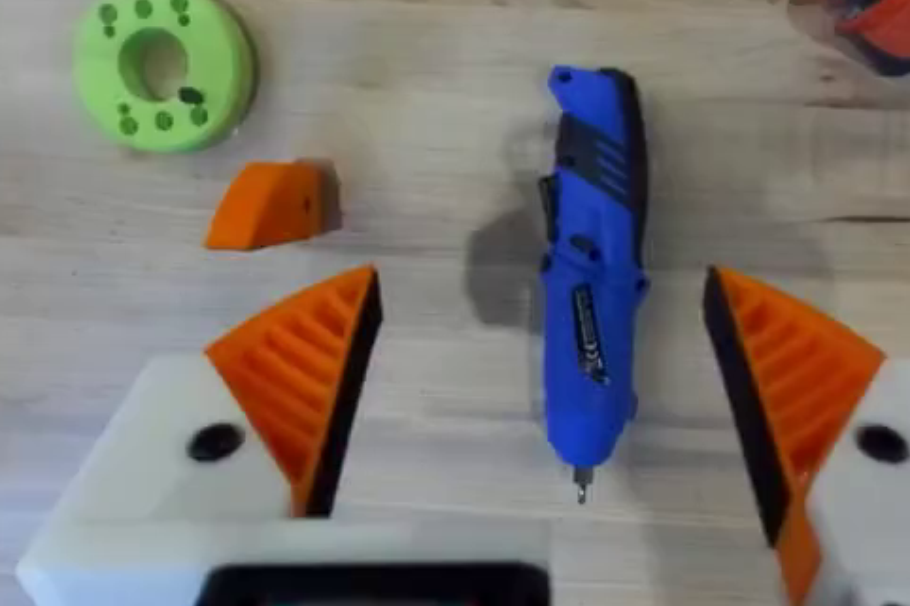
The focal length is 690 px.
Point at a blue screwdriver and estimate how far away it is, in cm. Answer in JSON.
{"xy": [593, 287], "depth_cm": 33.8}
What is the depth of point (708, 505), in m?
0.392
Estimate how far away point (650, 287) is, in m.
0.380
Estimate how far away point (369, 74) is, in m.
0.371
